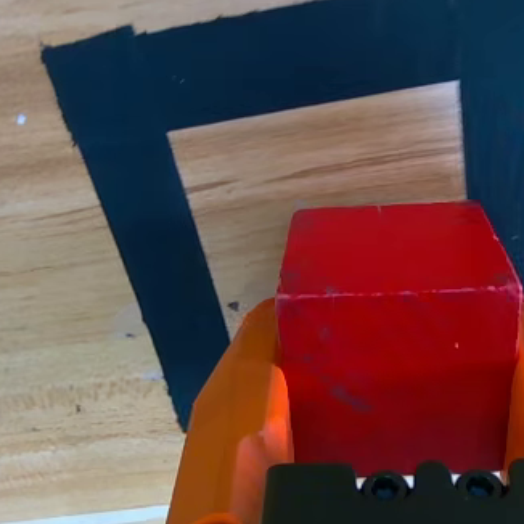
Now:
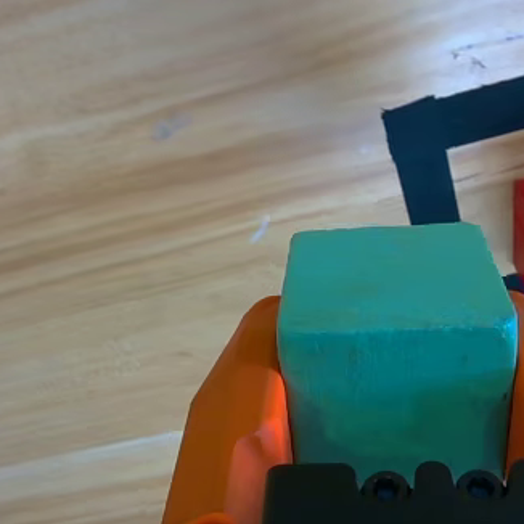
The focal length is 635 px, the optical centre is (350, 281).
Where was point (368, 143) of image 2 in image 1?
[27, 107]
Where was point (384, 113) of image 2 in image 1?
[46, 52]
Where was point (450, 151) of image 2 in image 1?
[176, 136]
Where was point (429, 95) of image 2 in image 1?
[124, 26]
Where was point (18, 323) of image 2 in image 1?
out of view
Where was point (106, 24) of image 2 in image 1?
out of view
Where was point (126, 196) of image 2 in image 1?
out of view
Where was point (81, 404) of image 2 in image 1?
out of view
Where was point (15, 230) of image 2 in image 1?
out of view
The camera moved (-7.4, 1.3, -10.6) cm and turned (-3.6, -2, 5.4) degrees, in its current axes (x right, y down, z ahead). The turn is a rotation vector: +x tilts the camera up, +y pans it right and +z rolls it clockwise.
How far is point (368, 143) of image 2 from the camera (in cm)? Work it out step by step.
Match in image 1: (27, 107)
Lens distortion: small
Without the rotation = (27, 107) rotated by (3.6, 2, -5.4) degrees = (32, 97)
Parallax in x = 32 - 368 = -336 px
Pixels from centre = 32 - 350 = -318 px
Depth = (focal length * move right - pixels from centre * move ahead) / parallax = (635 * (-7.4) - (-318) * (-10.6)) / (-336) = (-4699 - 3370.8) / (-336) = -8069.8 / (-336) = 24.0 cm
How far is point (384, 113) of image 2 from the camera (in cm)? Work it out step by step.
Match in image 1: (46, 52)
Lens distortion: small
Without the rotation = (46, 52) rotated by (3.6, 2, -5.4) degrees = (44, 39)
Parallax in x = 44 - 384 = -340 px
Pixels from centre = 44 - 350 = -306 px
Depth = (focal length * move right - pixels from centre * move ahead) / parallax = (635 * (-7.4) - (-306) * (-10.6)) / (-340) = (-4699 - 3243.6) / (-340) = -7942.6 / (-340) = 23.4 cm
